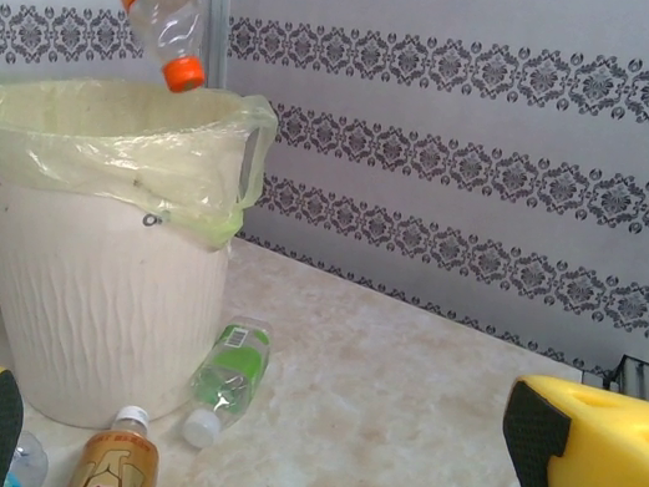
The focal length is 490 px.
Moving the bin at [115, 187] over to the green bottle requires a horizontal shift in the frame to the right.
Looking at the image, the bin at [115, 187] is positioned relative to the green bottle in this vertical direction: up.
